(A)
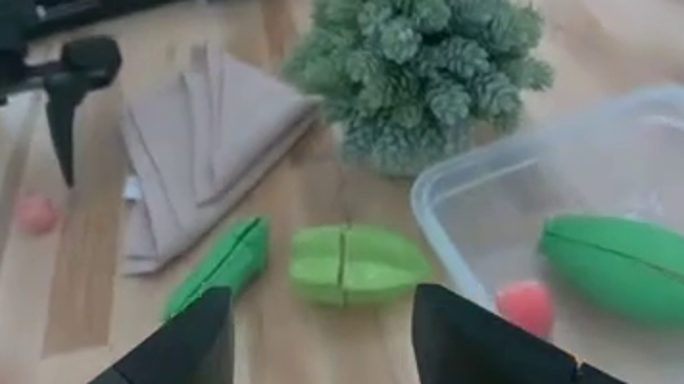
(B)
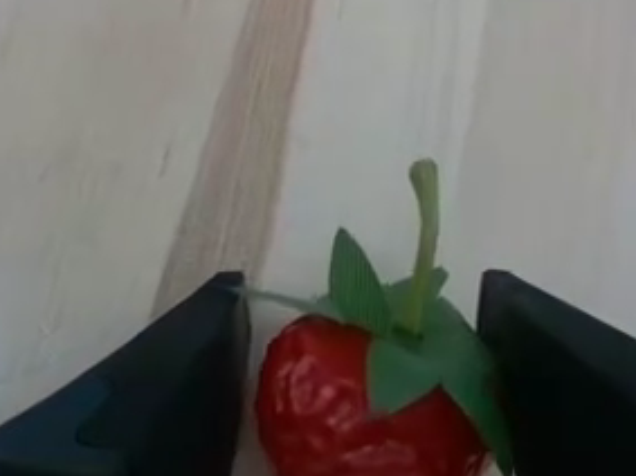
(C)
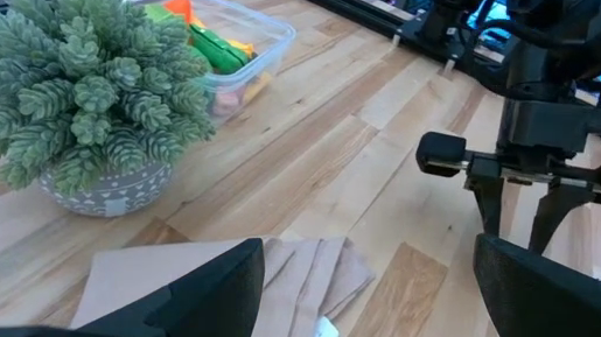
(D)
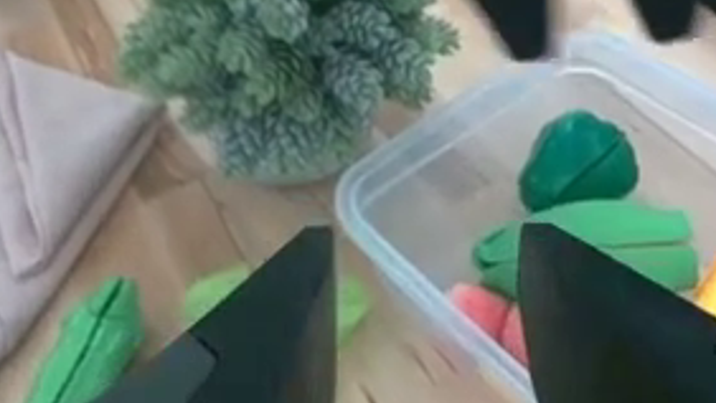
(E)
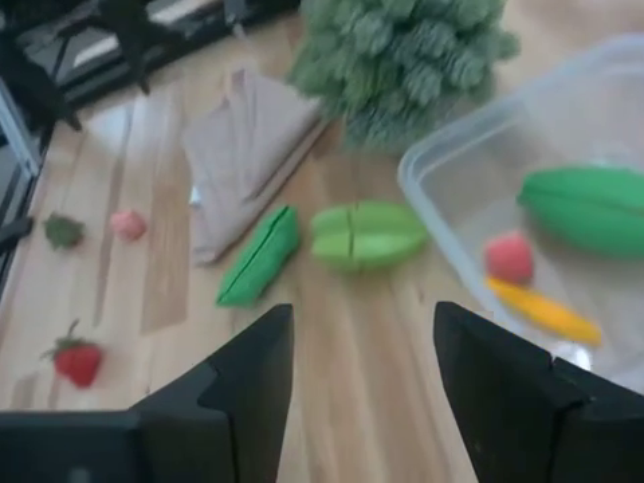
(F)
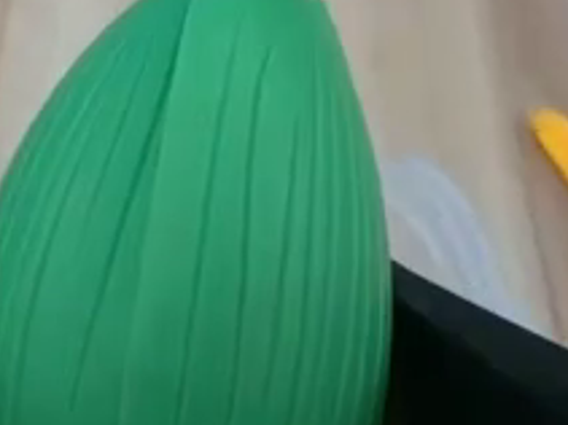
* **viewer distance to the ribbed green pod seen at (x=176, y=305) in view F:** 7.5 centimeters
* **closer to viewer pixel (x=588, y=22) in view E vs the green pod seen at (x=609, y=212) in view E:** the green pod seen at (x=609, y=212) in view E
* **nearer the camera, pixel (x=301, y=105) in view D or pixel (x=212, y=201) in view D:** pixel (x=301, y=105) in view D
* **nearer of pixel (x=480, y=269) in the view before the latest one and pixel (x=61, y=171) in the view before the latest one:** pixel (x=480, y=269) in the view before the latest one
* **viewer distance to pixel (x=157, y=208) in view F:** 7.6 centimeters
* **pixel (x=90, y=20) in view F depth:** 36.9 centimeters
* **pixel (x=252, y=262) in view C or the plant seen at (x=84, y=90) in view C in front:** pixel (x=252, y=262) in view C
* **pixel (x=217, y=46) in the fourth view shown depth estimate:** 34.4 centimeters
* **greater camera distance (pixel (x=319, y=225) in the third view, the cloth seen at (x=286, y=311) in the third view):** pixel (x=319, y=225) in the third view
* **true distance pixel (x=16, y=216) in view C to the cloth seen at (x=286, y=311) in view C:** 20.4 centimeters
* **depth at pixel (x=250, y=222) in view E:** 37.0 centimeters
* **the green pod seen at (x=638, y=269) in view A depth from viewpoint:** 31.6 centimeters
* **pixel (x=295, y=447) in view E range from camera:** 26.7 centimeters
